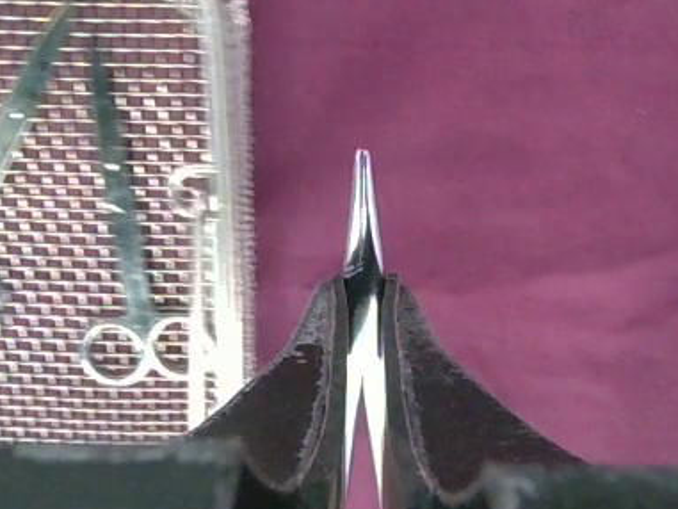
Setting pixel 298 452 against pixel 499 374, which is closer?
pixel 298 452

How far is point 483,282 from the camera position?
0.983ft

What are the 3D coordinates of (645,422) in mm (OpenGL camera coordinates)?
(128, -70, -318)

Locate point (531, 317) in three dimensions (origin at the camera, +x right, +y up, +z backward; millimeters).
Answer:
(77, -25, -304)

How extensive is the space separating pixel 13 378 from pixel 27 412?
0.016 meters

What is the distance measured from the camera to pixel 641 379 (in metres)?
0.311

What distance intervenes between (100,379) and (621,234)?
8.41 inches

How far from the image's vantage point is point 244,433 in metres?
0.079

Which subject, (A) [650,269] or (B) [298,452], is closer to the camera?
(B) [298,452]

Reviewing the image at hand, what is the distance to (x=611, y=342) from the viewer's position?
0.306m

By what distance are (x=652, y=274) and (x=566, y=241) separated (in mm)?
37

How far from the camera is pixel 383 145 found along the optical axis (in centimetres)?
28.3

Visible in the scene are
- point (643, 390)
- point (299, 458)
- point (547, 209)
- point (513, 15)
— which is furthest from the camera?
point (643, 390)

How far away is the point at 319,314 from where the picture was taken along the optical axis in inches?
4.79

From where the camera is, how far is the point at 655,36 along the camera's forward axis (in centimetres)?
26.4

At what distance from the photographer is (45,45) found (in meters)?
0.273

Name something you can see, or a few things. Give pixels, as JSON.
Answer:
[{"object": "ring-handled clamp", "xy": [363, 235]}]

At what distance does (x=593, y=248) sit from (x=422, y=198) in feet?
0.227
